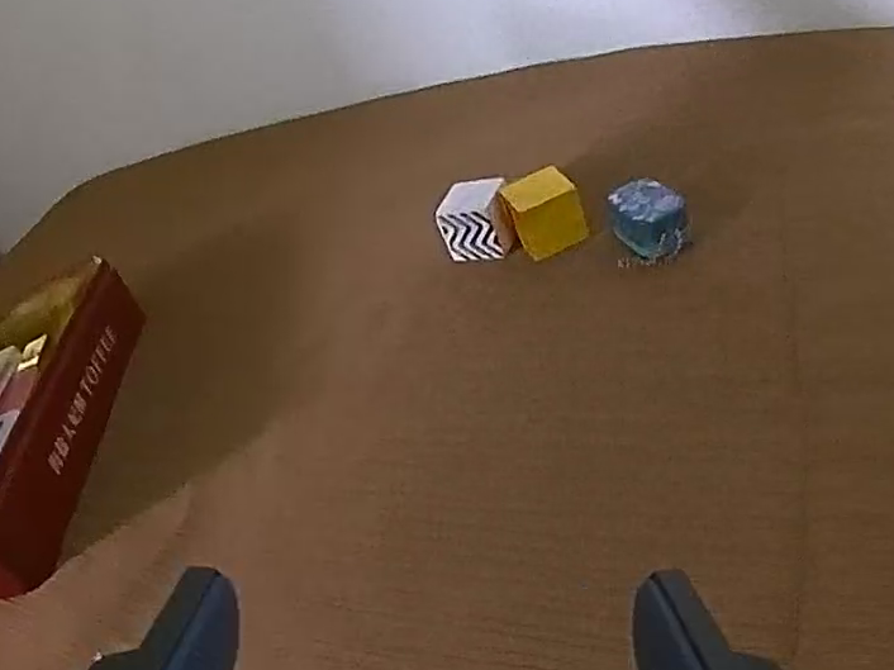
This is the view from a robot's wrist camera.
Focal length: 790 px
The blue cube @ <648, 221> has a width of 38 mm.
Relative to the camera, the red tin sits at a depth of 363 mm.
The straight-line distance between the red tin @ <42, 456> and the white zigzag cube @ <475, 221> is 253 mm.
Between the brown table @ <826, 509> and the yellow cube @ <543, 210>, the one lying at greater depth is the yellow cube.
